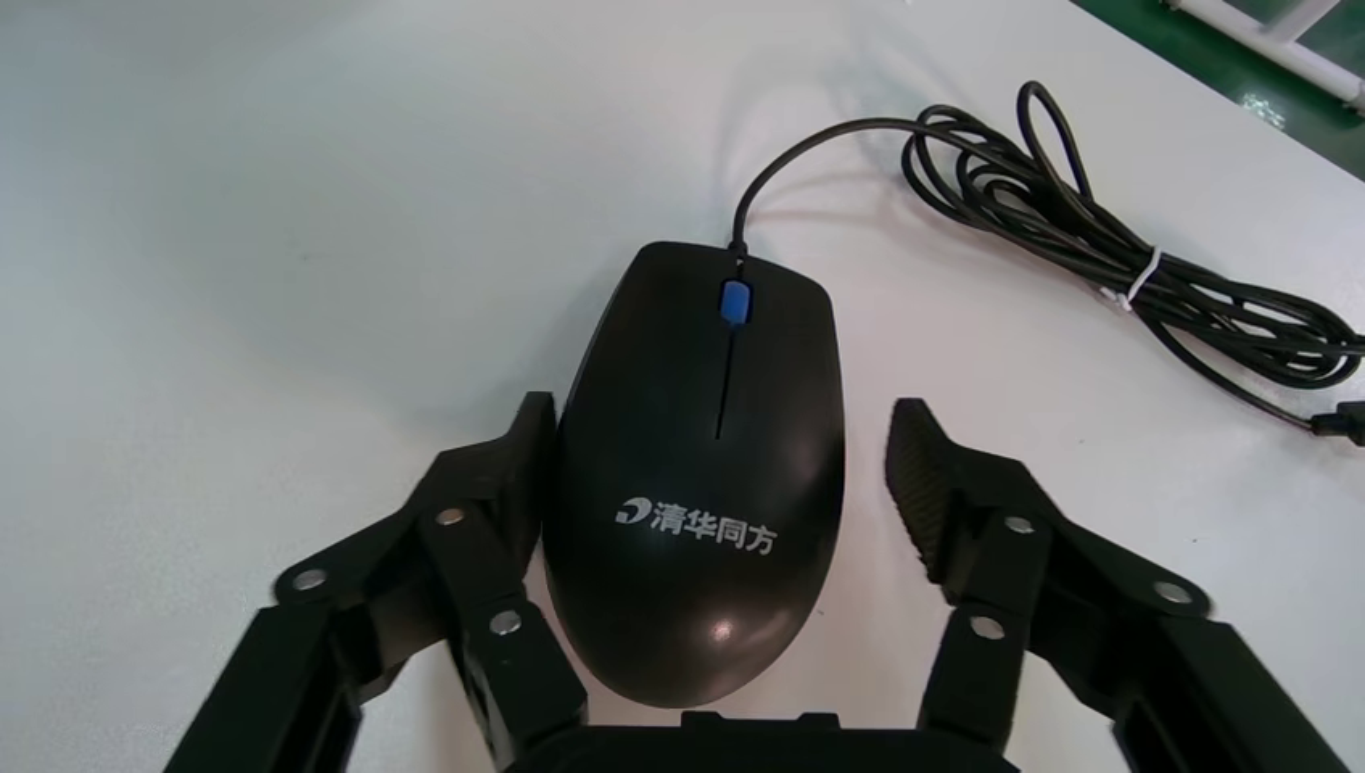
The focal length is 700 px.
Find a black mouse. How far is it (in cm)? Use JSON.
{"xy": [694, 519], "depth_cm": 12.4}
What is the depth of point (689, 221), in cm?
19.5
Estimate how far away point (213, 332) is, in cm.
15.7
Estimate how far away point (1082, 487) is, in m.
0.183
